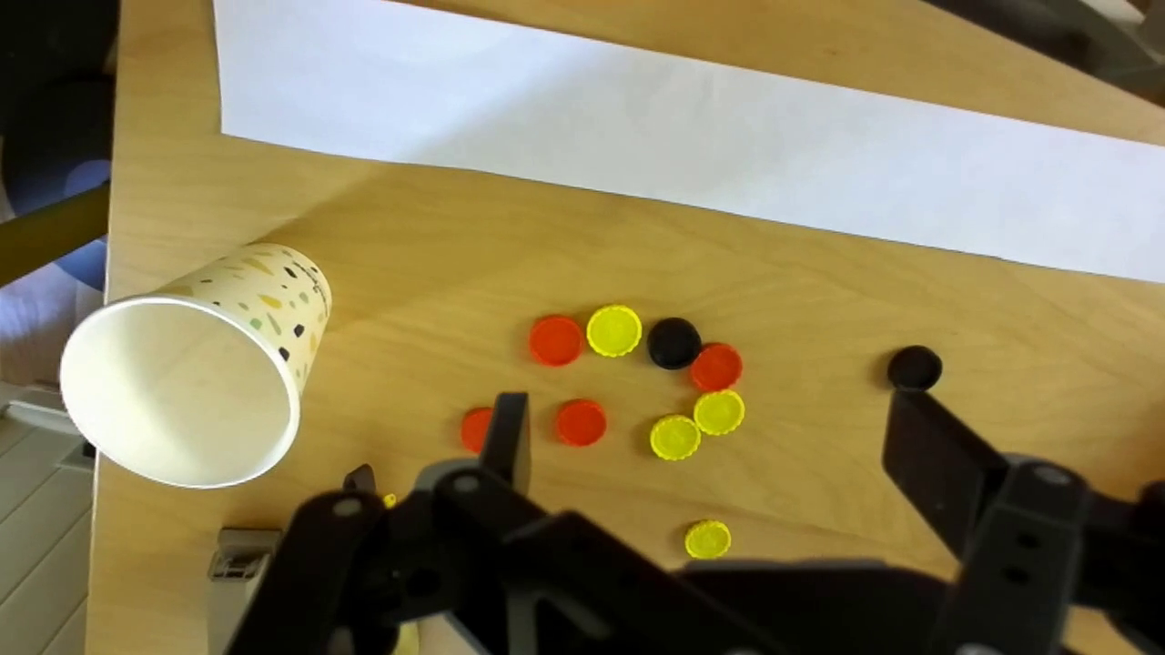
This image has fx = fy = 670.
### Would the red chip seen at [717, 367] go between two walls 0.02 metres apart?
no

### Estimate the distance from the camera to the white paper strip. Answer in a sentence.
The white paper strip sits 0.326 metres from the camera.

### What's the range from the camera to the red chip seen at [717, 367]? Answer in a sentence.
The red chip seen at [717, 367] has a depth from the camera of 0.408 metres.

